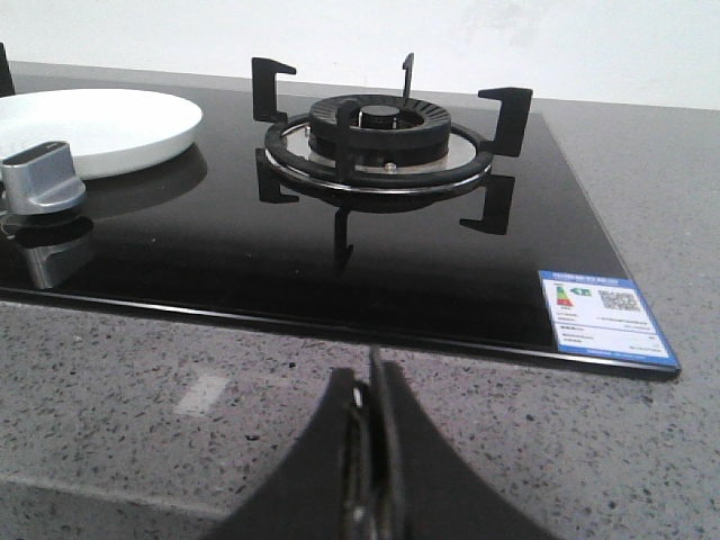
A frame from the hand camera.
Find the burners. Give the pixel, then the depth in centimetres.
[377, 140], 38.3cm
